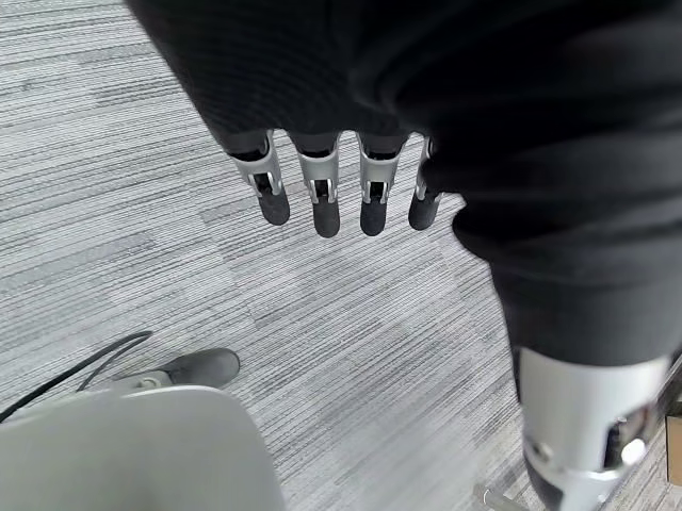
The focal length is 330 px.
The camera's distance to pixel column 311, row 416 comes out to 61.7 cm.
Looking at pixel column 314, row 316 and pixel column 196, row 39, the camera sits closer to pixel column 196, row 39.
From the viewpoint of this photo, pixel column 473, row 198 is 6.2 cm away.
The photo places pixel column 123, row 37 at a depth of 55.1 cm.
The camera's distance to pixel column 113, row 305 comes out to 52.1 cm.
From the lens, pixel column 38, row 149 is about 50.3 cm away.
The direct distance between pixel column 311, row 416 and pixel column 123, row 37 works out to 72.7 cm.
